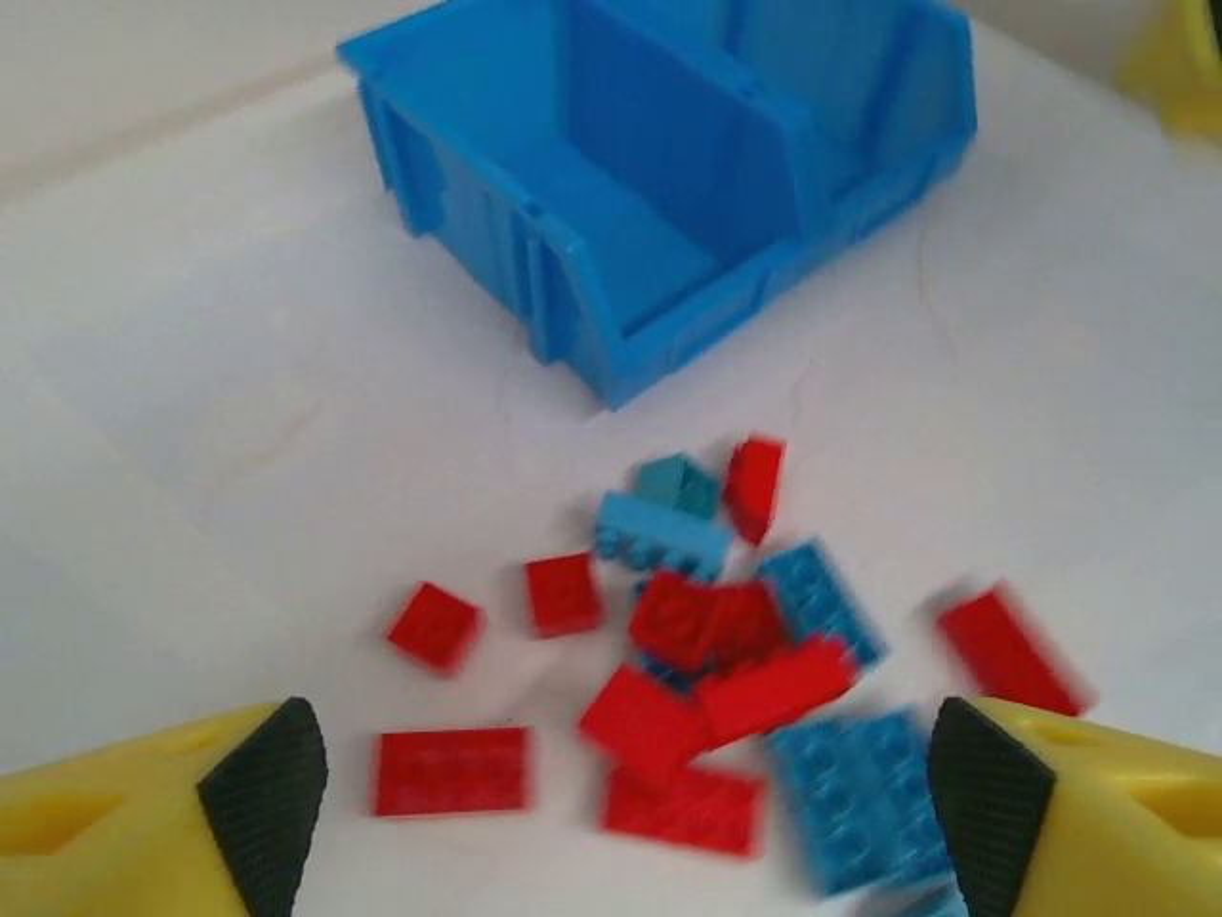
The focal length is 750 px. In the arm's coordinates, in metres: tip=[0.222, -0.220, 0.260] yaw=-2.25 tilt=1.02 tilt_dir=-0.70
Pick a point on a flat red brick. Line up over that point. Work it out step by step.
Flat red brick: pixel (451, 770)
Where the gripper would land: (608, 876)
Error right in the image ~ -0.064 m
Error up in the image ~ 0.036 m
Image right, in the arm's axes = (cos(yaw), sin(yaw)) = (cos(-2.25), sin(-2.25)) = (-0.628, -0.778)
Image up, in the arm's axes = (-sin(yaw), cos(yaw)) = (0.778, -0.628)
Move = error right * image right + error up * image up = -0.064 * (-0.628, -0.778) + 0.036 * (0.778, -0.628) = (0.068, 0.027) m
Target = tip + move = (0.222, -0.220) + (0.068, 0.027) = (0.290, -0.193) m
Distance to move = sqrt(0.068**2 + 0.027**2) = 0.073 m
Lined up before moving (within 0.02 m)? 0.073 >= 0.02, so no
